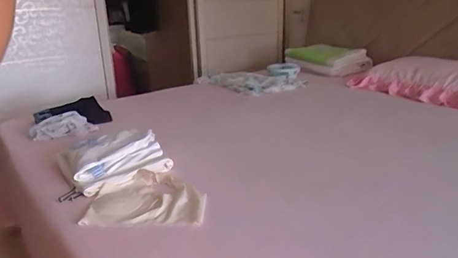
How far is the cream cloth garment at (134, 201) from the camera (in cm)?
91.8
